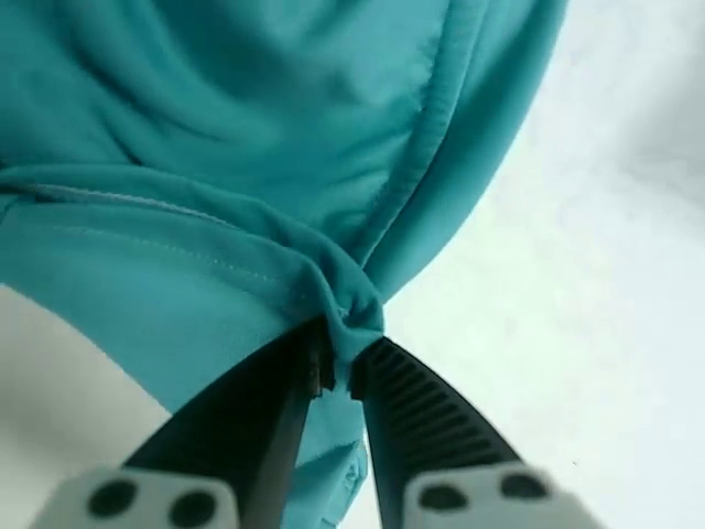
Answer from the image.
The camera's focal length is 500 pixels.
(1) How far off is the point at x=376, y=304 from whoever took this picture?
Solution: About 141 mm
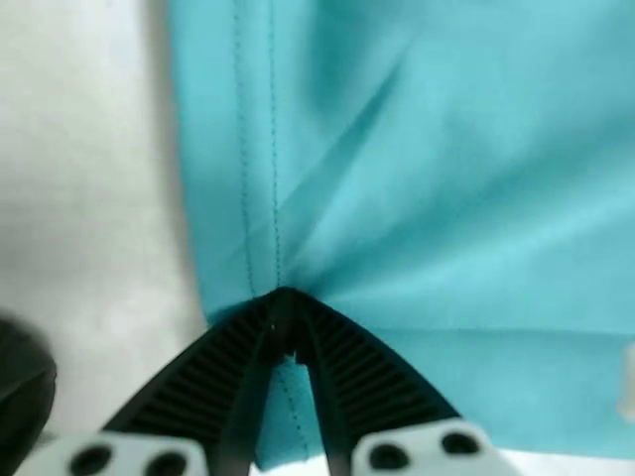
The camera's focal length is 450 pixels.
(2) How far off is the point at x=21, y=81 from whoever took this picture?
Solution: About 108 mm
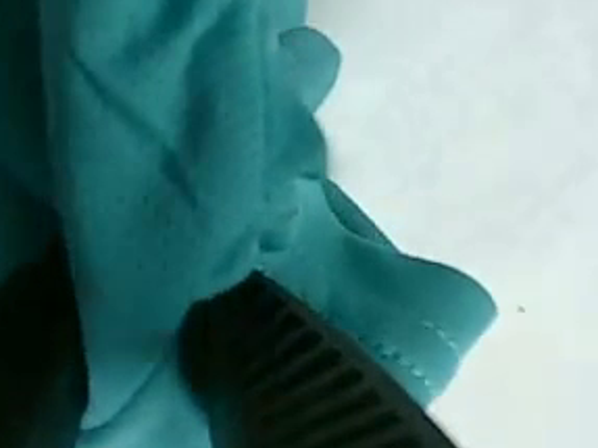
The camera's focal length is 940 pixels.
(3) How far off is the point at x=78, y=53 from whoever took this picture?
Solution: About 104 mm
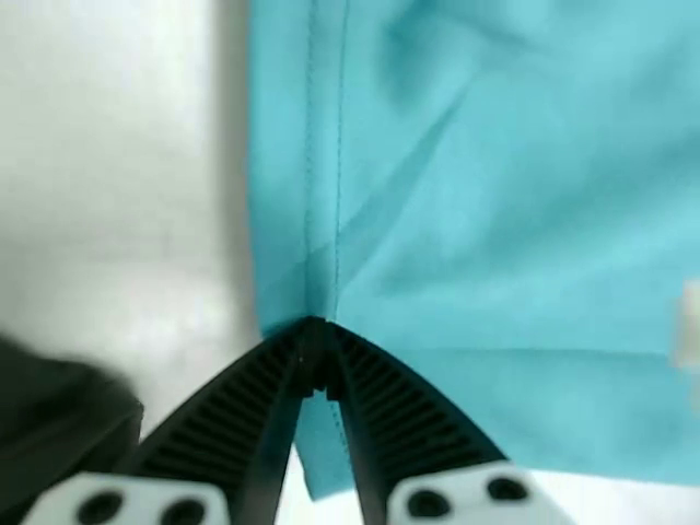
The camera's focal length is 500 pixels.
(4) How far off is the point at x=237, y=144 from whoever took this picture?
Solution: About 138 mm
